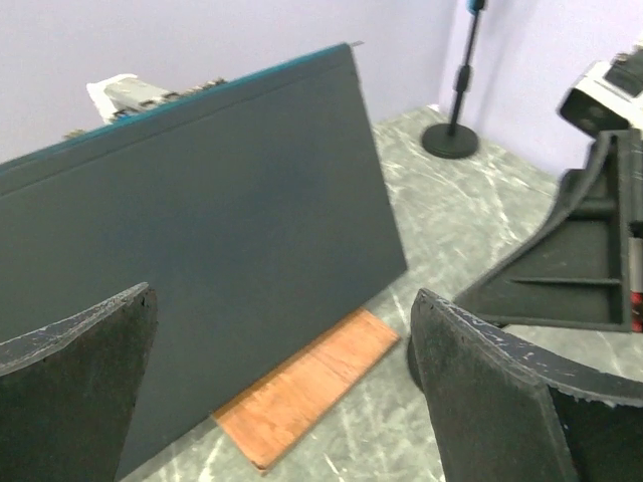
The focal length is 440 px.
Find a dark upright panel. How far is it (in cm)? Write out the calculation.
Location: (178, 221)
Endpoints: (103, 127), (208, 415)
Apparent size = sqrt((208 - 103)^2 + (415 - 127)^2) = 307 px
Actual size ≈ 29.3 cm
Depth = focal length * actual size / apparent size = 440 * 29.3 / 307 = 42.0 cm
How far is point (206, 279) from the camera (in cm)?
41.7
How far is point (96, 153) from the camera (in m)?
0.348
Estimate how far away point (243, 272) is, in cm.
43.8
